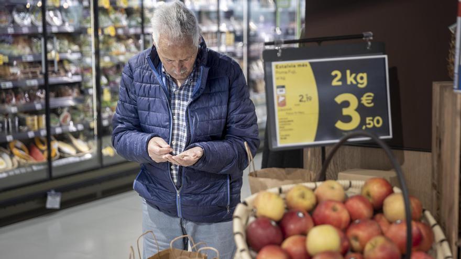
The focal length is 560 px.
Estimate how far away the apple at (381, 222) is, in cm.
161.0
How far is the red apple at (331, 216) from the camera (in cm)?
157.4
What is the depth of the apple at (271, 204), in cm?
161.3
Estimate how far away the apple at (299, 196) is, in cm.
165.9
